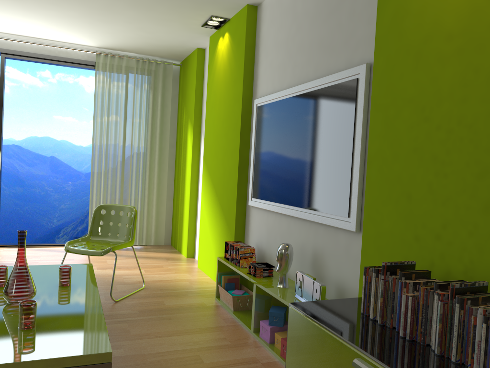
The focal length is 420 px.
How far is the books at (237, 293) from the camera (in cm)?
350.7
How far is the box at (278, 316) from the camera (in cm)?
287.5
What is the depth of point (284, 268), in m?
2.822
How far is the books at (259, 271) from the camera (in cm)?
316.3
